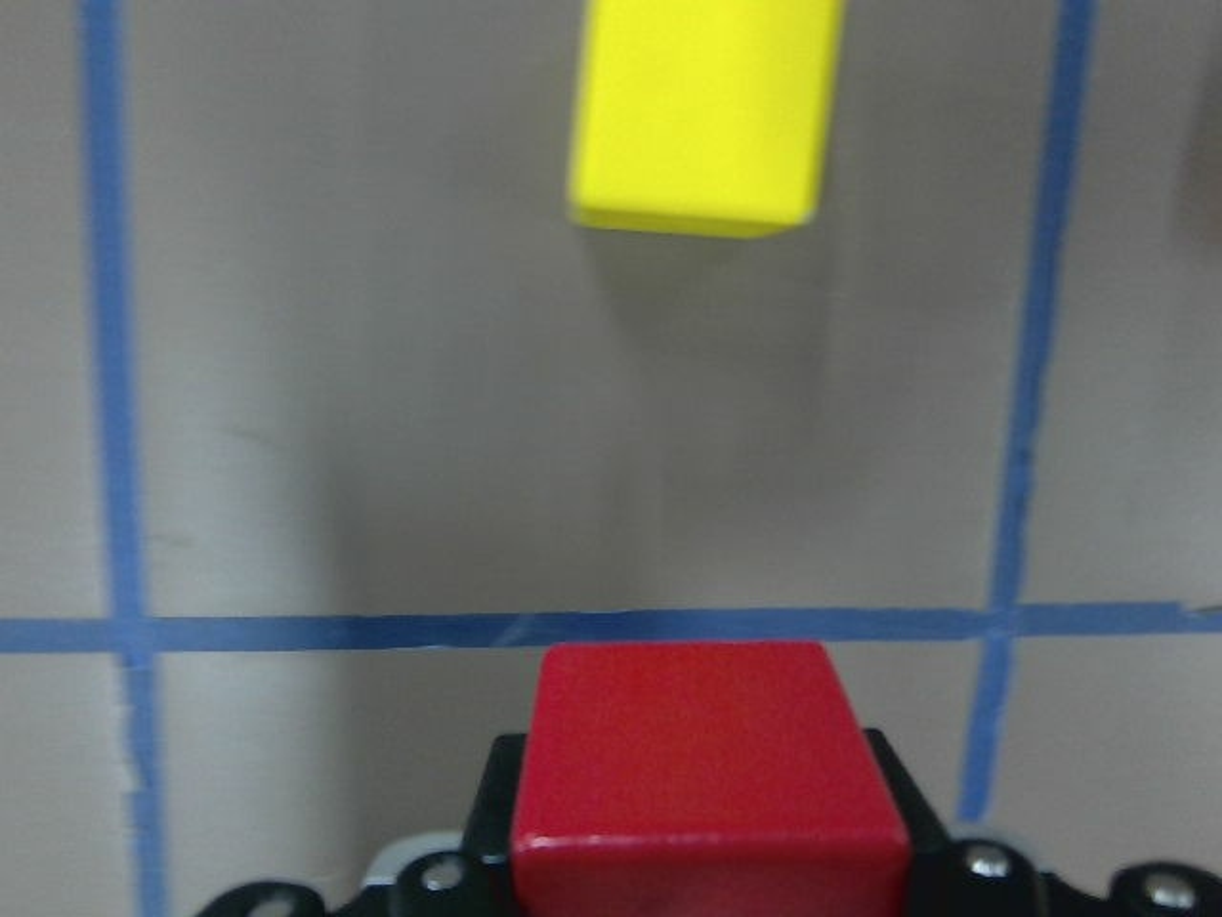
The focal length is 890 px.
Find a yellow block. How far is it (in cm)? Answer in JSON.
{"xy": [701, 94], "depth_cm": 17.9}
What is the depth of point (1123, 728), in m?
0.263
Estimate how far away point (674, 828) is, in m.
0.117
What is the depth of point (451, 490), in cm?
23.9
